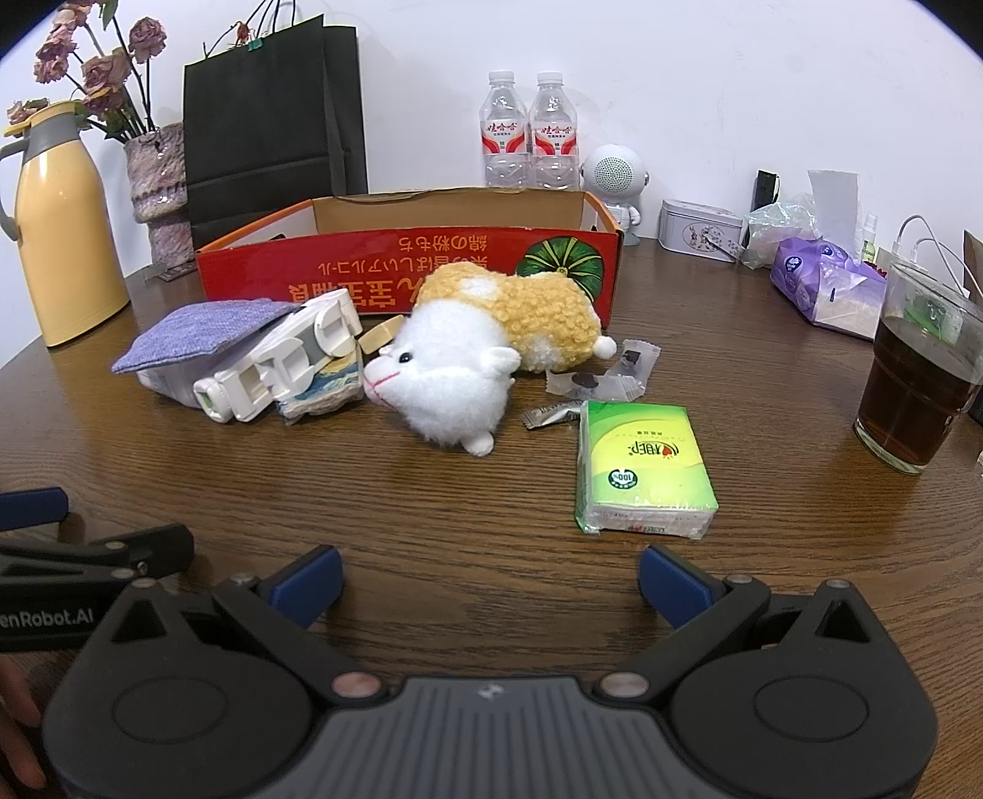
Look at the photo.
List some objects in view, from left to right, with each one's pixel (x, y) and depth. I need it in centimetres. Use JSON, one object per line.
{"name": "purple fabric pouch", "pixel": [189, 332], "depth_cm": 21.1}
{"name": "black paper bag", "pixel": [276, 123], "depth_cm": 42.4}
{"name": "red cardboard box", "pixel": [381, 248], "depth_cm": 28.2}
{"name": "plush sheep toy", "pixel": [448, 370], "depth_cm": 18.3}
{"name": "clear plastic water bottle", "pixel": [504, 117], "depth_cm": 46.7}
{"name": "clear plastic water bottle", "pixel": [555, 165], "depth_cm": 49.2}
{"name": "white robot speaker", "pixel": [615, 174], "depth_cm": 47.5}
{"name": "green tissue packet", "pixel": [641, 469], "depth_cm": 16.7}
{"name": "white tin box", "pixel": [682, 225], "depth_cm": 49.8}
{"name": "purple tissue pack", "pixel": [832, 289], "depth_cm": 32.5}

